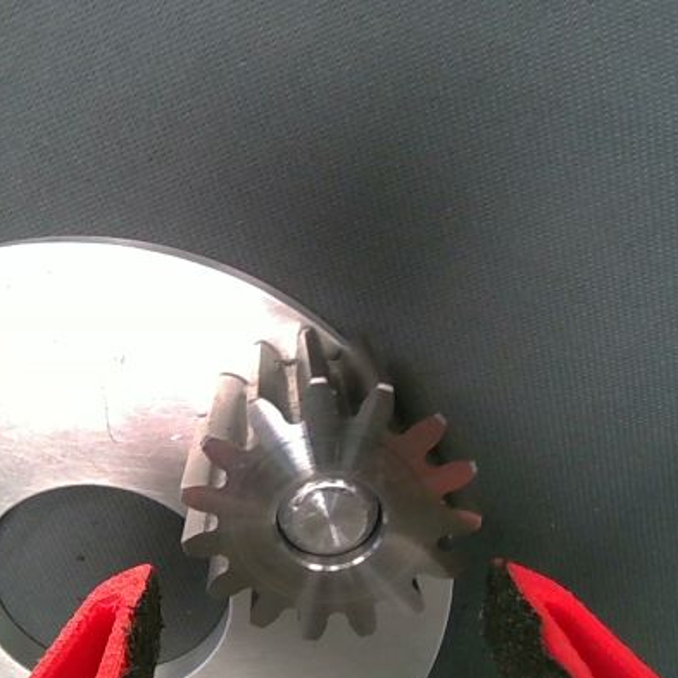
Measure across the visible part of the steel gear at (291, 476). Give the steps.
True size ≈ 3.9 cm
Opposite edges: (206, 419), (436, 575)
Size in the image = sqrt((436 - 206)^2 + (575 - 419)^2) = 278 px
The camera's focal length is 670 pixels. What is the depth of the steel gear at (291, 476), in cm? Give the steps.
Distance from the camera = focal length * true size / size in the image = 670 * 3.9 / 278 = 9.4 cm
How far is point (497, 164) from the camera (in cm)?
10.6
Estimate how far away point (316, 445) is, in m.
0.091
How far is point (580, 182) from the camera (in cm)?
10.7
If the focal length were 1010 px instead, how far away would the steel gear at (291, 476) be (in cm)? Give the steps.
Distance from the camera = focal length * true size / size in the image = 1010 * 3.9 / 278 = 14.2 cm
